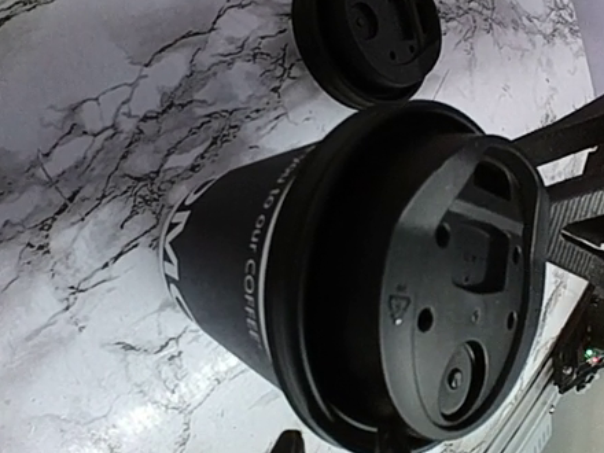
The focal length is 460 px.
The distance separating the loose black lid at (367, 25) and point (463, 3) is roughly 141 mm.
Comparing the loose black lid at (367, 25) and point (463, 3), the smaller distance from the camera belongs to the loose black lid at (367, 25).
Point (337, 412) lies at roughly 91 mm from the camera.
Seen from the camera, of point (424, 158) and point (45, 331) the further one is point (45, 331).
